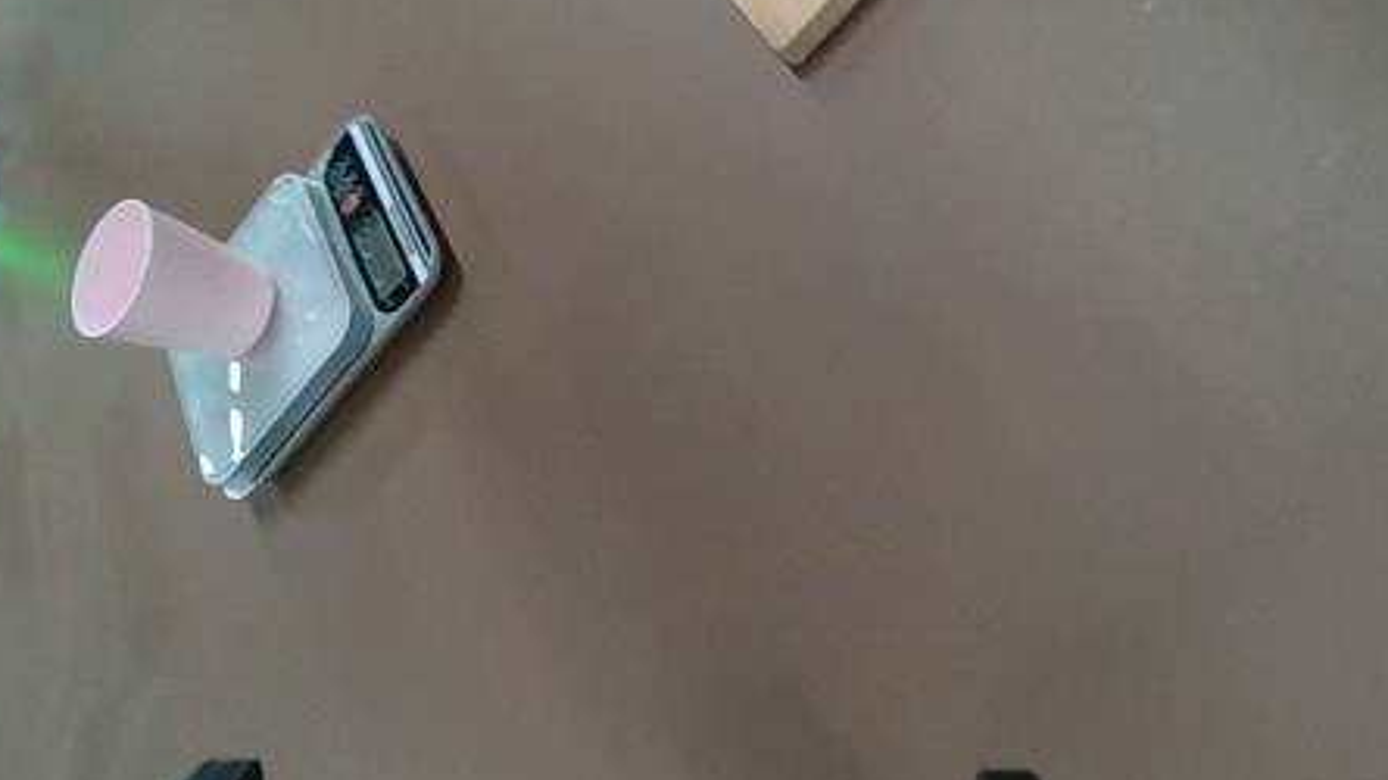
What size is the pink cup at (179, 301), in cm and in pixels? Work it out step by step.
Real size ≈ 10.5 cm
Opposite edges: (81, 253), (257, 340)
Size in the image = √((257 - 81)² + (340 - 253)²) = 196 px
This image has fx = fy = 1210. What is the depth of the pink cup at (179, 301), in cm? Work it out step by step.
Depth = focal length × real size / size in the image = 1210 × 10.5 / 196 = 64.8 cm
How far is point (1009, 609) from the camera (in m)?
0.420
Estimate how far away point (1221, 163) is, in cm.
41.4
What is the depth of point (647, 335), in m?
0.556
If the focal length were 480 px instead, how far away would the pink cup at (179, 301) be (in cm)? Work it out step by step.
Depth = focal length × real size / size in the image = 480 × 10.5 / 196 = 25.7 cm
